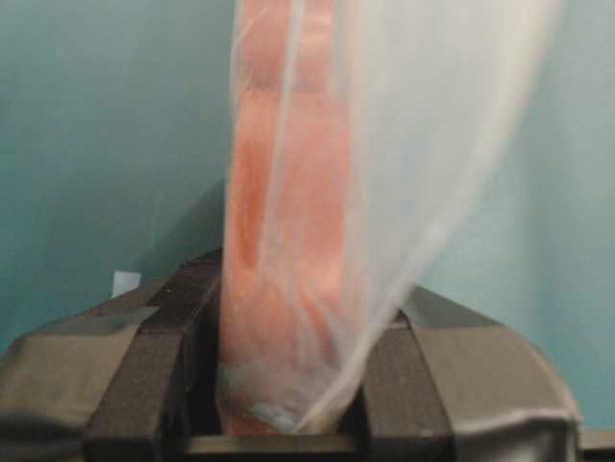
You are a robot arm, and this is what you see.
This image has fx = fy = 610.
Input: Quick one: depth of the spot at pixel x=34, y=248, in meters?
Output: 0.152
Input: How much is the distance from the spot at pixel x=34, y=248 to the spot at pixel x=144, y=247, in meters?
Output: 0.028
Input: How far off is the spot at pixel x=61, y=192 from whoever took this picture, in meters?
Output: 0.160
Input: What distance separates the spot at pixel x=41, y=218 from the camera, in meters?
Output: 0.156
Input: What's the depth to the spot at pixel x=132, y=218, in meters?
Output: 0.157
Input: What is the distance between the camera and the spot at pixel x=19, y=181, in meters?
Output: 0.160
